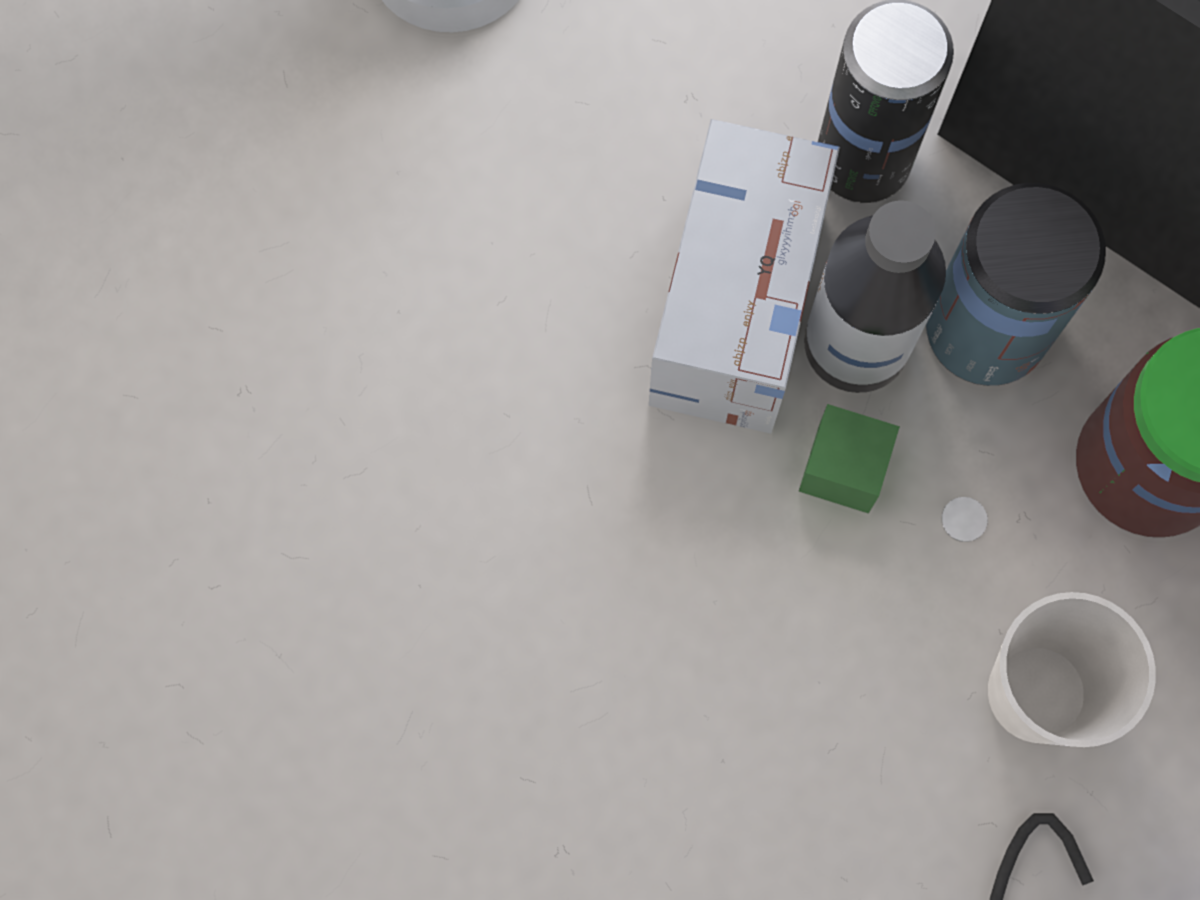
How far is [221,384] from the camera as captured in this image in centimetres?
97.4

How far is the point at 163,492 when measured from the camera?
0.959m

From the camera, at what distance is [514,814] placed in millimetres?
914

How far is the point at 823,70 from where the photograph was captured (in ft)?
3.352

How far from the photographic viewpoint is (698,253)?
0.907 meters

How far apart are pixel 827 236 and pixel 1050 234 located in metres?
0.159

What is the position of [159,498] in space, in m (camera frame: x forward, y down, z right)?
(0.958, 0.025, -0.230)

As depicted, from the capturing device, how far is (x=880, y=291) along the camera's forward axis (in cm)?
85.2

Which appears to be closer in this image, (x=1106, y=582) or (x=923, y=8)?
(x=923, y=8)

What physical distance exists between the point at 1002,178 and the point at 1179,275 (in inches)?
4.27

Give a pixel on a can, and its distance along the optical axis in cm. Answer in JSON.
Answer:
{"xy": [1015, 282], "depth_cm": 85.8}

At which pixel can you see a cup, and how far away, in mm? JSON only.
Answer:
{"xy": [1072, 672], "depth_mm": 928}

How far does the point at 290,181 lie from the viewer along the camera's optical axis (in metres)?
1.005

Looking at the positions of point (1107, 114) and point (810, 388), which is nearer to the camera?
point (1107, 114)

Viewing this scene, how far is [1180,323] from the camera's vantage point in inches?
38.64

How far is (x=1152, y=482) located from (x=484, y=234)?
1.223 ft

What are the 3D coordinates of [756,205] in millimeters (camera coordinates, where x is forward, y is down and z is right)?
(914, -122, 78)

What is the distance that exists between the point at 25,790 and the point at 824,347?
0.460 meters
